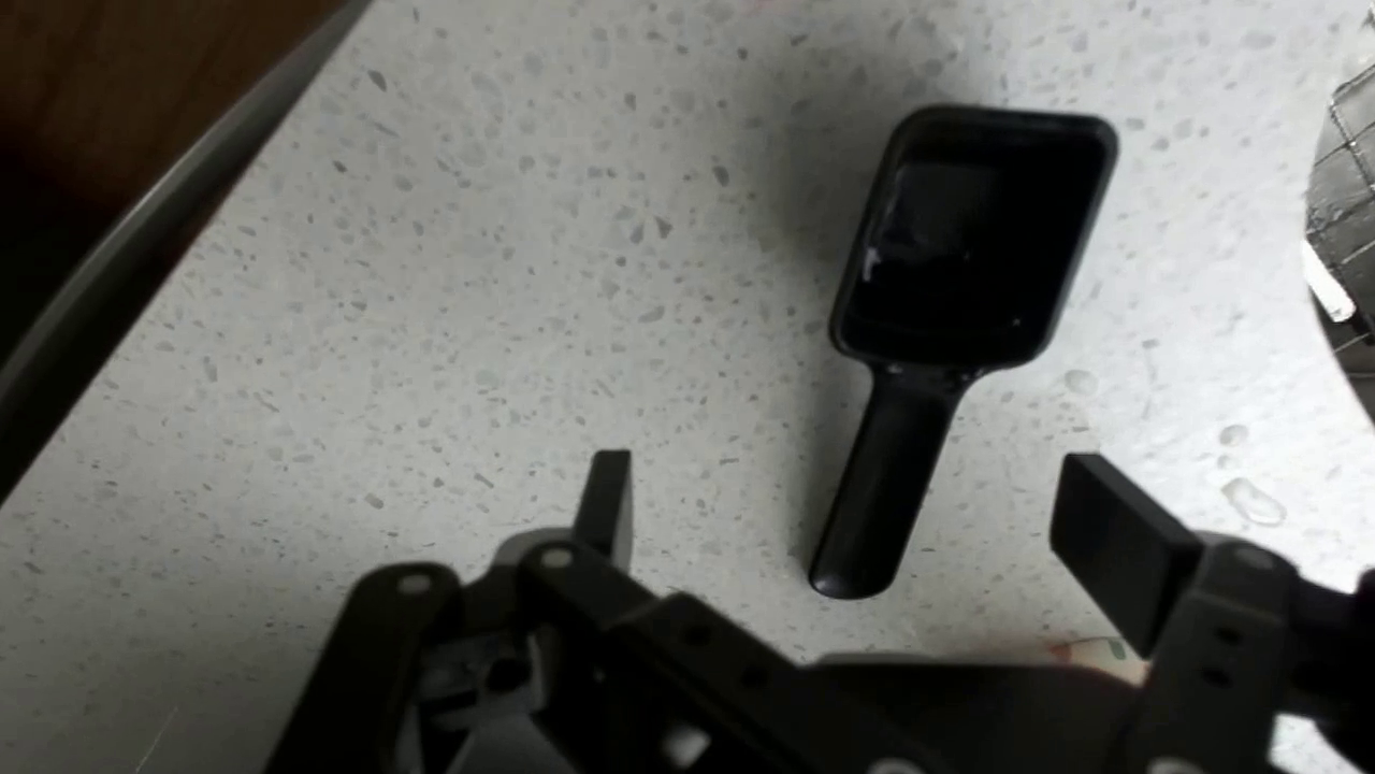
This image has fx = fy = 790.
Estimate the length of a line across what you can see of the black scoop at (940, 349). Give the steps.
Physical size ≈ 3.8 cm
Edges: (832, 313), (1001, 370)
Size in pixels = √((1001 − 832)² + (370 − 313)²) = 178 px
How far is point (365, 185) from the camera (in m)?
0.17
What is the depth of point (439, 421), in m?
0.20
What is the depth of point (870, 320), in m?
0.16
